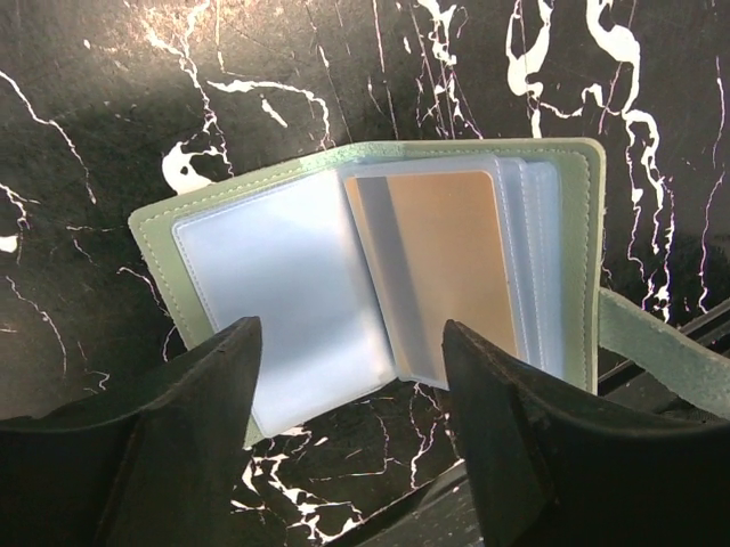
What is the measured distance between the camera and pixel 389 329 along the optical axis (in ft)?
0.584

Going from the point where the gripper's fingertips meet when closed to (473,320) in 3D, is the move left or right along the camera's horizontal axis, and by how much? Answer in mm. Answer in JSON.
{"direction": "right", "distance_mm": 40}

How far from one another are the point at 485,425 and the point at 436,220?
0.062m

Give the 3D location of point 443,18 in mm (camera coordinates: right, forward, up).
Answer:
(30, 154, 90)

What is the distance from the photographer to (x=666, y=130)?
206 millimetres

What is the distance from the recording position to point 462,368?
12.1 cm

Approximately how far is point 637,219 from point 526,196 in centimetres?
14.2

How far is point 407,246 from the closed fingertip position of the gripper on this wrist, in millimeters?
34

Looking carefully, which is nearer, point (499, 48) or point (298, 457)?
point (499, 48)

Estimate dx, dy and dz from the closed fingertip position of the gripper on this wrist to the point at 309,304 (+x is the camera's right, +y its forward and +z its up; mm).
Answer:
(-15, 15, 8)

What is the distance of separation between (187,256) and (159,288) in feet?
0.050

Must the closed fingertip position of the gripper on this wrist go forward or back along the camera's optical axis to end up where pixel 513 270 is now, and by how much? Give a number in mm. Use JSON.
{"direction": "back", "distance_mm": 23}

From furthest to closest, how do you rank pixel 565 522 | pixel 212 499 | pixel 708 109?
pixel 708 109 > pixel 212 499 > pixel 565 522

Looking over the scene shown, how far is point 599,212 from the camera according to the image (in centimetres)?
10.9

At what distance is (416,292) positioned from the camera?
157 mm

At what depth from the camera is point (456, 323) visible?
138 millimetres

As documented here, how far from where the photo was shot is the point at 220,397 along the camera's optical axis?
0.104 metres

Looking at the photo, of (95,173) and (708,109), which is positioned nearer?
(95,173)

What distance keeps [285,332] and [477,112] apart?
111 millimetres

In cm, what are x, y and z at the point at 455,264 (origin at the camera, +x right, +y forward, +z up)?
(3.1, 13.9, 0.4)

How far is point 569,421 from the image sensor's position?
6.6cm

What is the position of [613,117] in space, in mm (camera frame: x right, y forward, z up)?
(112, 194, 70)

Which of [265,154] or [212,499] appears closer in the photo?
[212,499]

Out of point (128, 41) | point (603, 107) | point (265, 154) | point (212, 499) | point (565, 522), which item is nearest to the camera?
point (565, 522)

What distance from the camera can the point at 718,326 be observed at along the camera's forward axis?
27.8cm

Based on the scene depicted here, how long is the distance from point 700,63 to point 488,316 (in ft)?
0.551

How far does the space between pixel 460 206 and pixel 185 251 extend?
8.7 centimetres
